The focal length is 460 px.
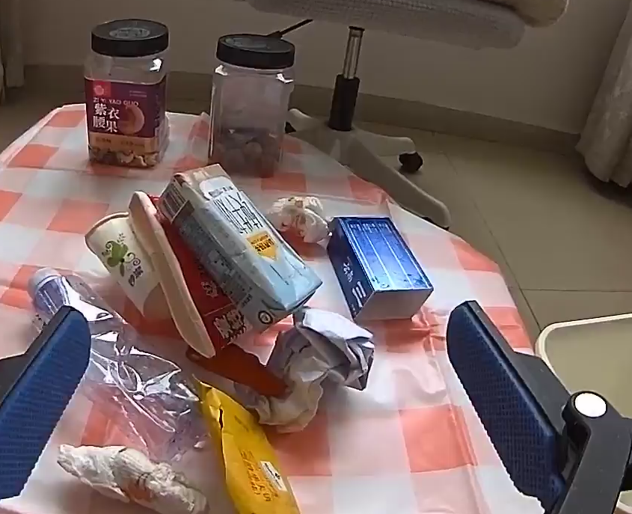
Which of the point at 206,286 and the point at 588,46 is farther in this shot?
the point at 588,46

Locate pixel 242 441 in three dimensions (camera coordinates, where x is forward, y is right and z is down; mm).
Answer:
(248, -39, 107)

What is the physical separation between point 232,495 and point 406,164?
1100 millimetres

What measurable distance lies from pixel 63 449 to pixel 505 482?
297 millimetres

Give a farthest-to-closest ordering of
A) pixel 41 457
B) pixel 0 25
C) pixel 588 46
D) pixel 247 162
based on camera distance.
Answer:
pixel 588 46 → pixel 0 25 → pixel 247 162 → pixel 41 457

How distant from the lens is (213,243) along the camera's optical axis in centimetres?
29.8

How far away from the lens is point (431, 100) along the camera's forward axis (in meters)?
1.435

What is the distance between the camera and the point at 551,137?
1501mm

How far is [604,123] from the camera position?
1.264m

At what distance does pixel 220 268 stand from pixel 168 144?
34.6 cm

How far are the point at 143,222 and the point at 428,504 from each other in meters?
0.290

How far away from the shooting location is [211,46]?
50.17 inches

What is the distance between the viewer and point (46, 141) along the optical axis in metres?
0.544

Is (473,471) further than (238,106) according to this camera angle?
No

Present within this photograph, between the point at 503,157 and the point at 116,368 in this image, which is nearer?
the point at 116,368

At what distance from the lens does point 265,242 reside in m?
0.316

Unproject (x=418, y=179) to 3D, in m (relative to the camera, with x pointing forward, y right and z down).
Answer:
(1.190, 0.273, -0.198)

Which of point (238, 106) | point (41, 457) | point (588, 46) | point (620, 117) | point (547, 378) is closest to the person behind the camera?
point (547, 378)

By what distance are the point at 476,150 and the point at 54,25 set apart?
1.439 m

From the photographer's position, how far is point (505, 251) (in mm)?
1002

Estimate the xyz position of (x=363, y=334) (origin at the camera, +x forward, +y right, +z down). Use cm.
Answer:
(30.1, 3.1, 5.1)

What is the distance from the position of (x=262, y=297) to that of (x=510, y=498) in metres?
0.233

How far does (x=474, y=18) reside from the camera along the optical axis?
0.597m
